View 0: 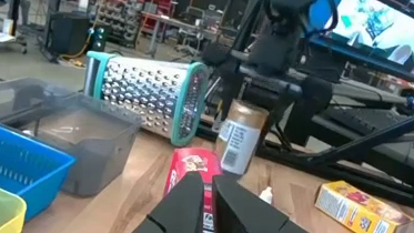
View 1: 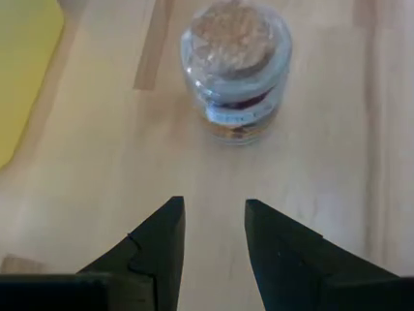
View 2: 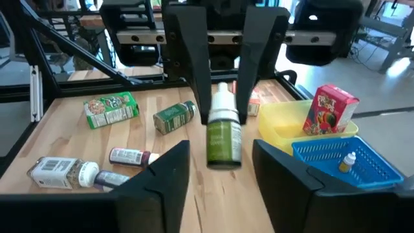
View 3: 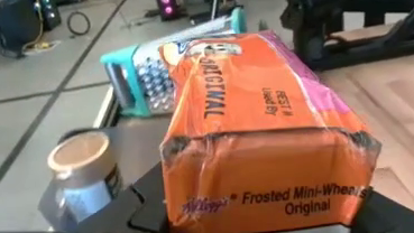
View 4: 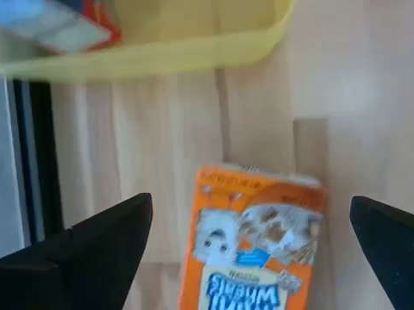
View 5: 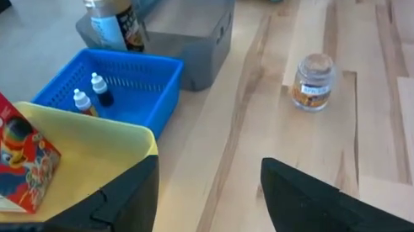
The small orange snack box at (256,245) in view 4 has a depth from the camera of 15.8 cm.
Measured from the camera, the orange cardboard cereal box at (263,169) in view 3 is 6.3 cm away.
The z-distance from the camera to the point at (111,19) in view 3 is 465.9 cm.
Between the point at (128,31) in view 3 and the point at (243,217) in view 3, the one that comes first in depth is the point at (243,217) in view 3.
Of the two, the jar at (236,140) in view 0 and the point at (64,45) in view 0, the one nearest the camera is the jar at (236,140) in view 0.
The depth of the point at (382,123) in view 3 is 49.5 cm.
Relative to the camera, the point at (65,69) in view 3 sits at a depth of 340.4 cm.
